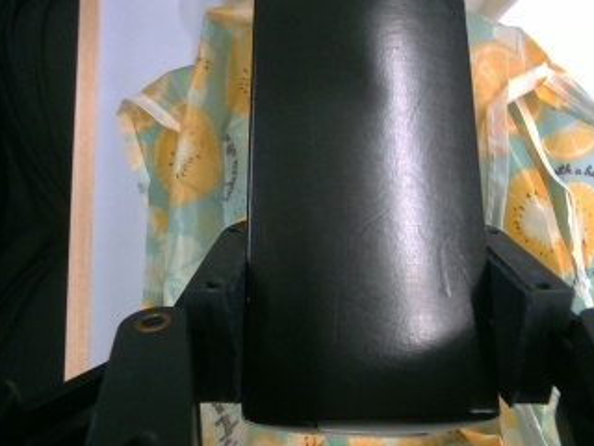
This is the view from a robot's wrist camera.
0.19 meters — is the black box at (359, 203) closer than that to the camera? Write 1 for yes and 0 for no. 1
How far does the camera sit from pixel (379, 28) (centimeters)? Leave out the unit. 9.3
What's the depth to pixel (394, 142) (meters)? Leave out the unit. 0.087
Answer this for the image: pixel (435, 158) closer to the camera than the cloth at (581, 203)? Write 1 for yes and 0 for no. 1
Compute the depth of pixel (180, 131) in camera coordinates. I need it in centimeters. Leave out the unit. 18.3
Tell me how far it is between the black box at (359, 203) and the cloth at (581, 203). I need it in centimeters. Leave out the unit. 19.0
